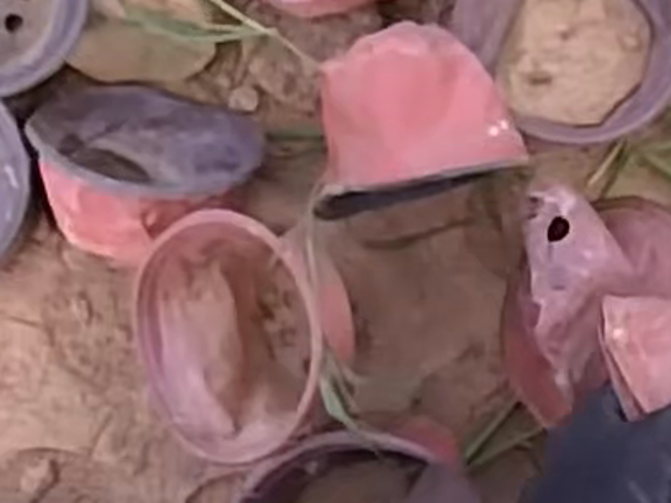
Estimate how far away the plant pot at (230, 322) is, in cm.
50.3
